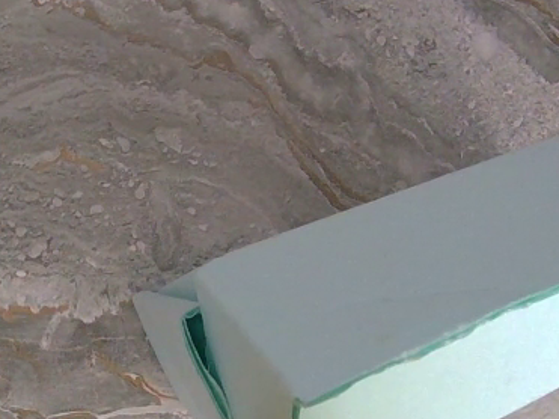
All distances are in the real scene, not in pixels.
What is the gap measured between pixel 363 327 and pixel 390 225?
0.084 feet

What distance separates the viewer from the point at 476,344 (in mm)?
88

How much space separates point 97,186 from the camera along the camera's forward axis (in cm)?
19.6

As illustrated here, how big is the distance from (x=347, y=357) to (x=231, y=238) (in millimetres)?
130

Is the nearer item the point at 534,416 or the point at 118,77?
the point at 118,77

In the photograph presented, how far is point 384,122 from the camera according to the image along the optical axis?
23.2cm

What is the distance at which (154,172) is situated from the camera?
0.202 m

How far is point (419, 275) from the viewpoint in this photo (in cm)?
9.4

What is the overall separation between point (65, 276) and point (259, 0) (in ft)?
0.397

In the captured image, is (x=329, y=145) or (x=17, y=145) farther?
(x=329, y=145)

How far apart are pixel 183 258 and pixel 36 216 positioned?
49mm

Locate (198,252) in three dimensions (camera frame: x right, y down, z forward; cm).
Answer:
(-2.8, 1.5, 20.3)

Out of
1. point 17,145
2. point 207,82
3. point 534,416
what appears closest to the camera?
point 17,145

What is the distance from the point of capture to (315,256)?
100 mm

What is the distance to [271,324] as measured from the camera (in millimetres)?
88

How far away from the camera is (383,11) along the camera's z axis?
238mm

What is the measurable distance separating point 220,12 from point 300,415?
0.565 ft

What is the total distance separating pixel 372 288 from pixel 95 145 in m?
0.134

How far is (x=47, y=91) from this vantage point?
0.639 ft

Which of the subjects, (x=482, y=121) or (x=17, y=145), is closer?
(x=17, y=145)

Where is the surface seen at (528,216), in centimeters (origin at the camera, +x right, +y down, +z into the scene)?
(4.4, 0.1, 10.6)

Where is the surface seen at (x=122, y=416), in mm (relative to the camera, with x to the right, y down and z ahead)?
(-51, 68, 188)

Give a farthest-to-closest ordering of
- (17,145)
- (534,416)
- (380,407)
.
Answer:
1. (534,416)
2. (17,145)
3. (380,407)
